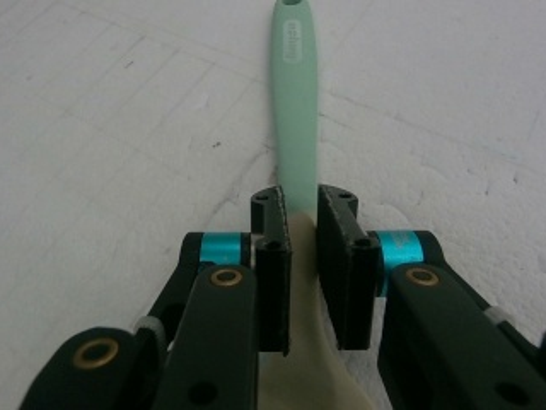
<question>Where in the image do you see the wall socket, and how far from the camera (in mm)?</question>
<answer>I can't find the wall socket in this picture.</answer>
<question>From the camera's point of view, is the point at (490, 292) or the point at (89, 163) farther away? Use a full sentence.</question>
<answer>Ranking the point at (89, 163) and the point at (490, 292) by depth, the farther comes out as the point at (89, 163).</answer>
<question>Estimate depth: the spatula at pixel (294, 103). Tell me briefly.</question>
<answer>The depth of the spatula at pixel (294, 103) is 137 millimeters.</answer>
<question>Say the depth of the point at (410, 323). Tell me briefly.</question>
<answer>The depth of the point at (410, 323) is 62 millimeters.</answer>
